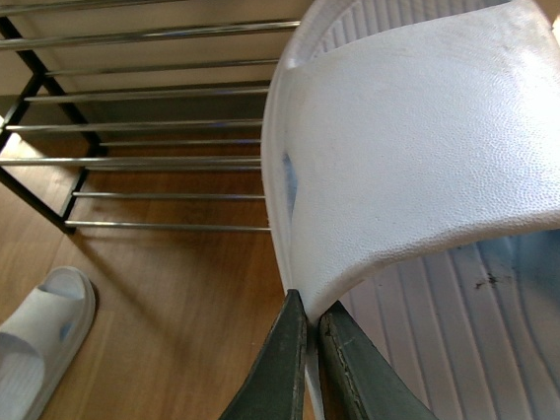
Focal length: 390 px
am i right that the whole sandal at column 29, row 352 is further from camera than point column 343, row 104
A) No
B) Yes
B) Yes
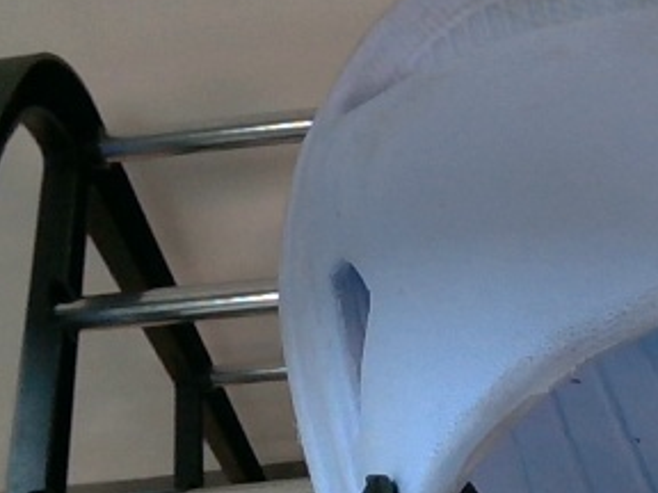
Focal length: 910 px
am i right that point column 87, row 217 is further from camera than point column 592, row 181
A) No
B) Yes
B) Yes
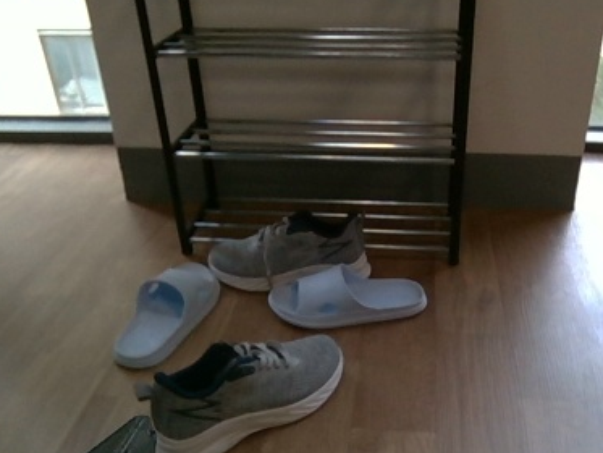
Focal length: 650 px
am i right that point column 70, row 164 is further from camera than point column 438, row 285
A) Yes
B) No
A) Yes
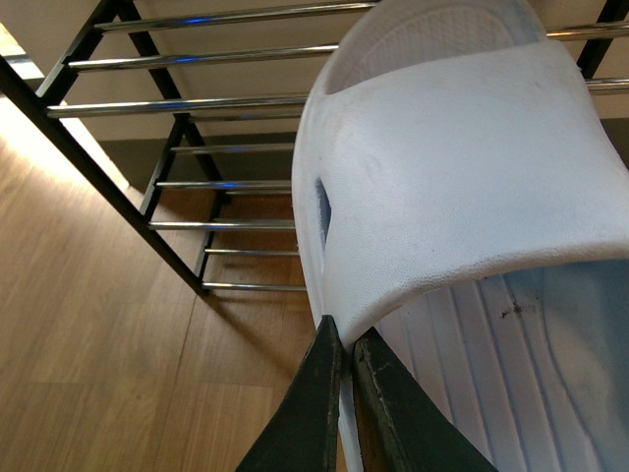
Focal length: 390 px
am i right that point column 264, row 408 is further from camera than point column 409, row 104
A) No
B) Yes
B) Yes
